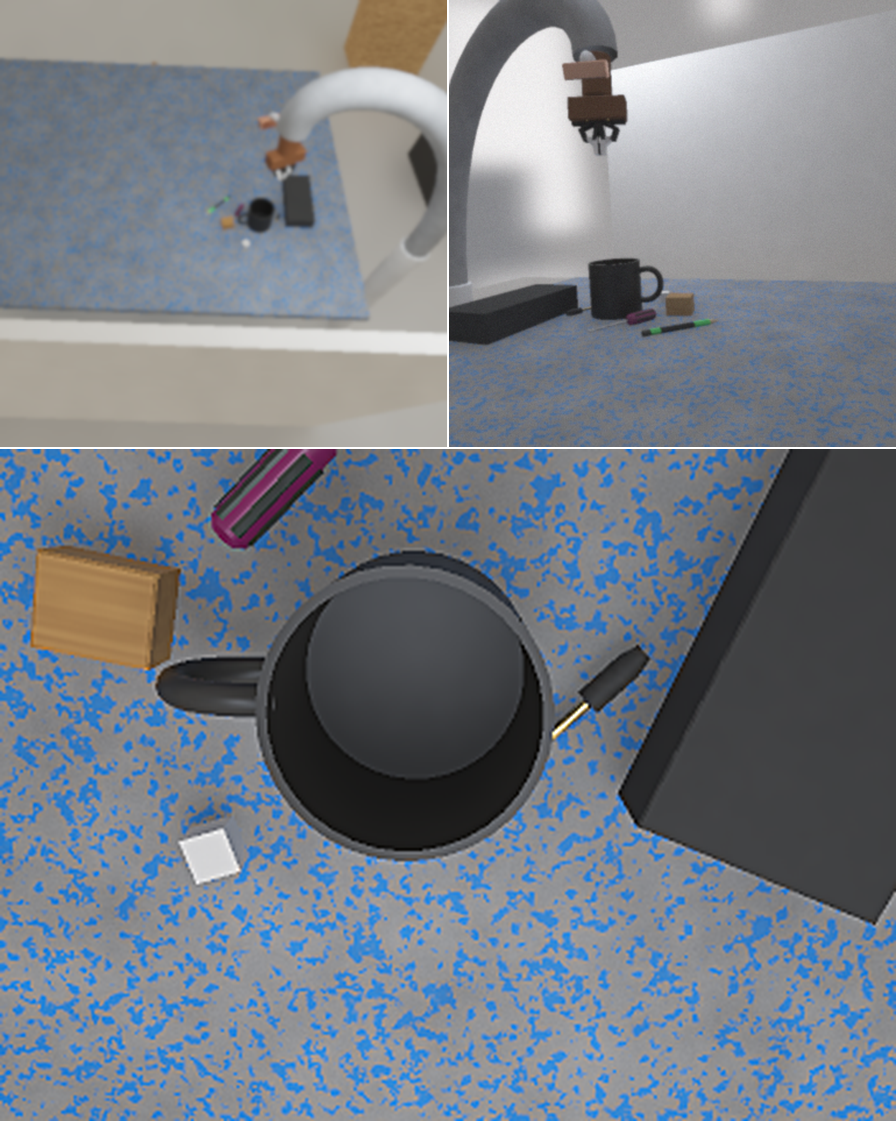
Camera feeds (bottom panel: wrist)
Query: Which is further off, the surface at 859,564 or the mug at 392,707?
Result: That would be the mug at 392,707.
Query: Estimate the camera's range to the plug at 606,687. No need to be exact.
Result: It's roughly 14 in from the lens.
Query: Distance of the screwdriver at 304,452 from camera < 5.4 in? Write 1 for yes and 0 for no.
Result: 0
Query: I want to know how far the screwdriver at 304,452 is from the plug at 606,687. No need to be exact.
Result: Looks like 5 in.
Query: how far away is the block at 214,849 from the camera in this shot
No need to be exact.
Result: Somewhere near 14 in.
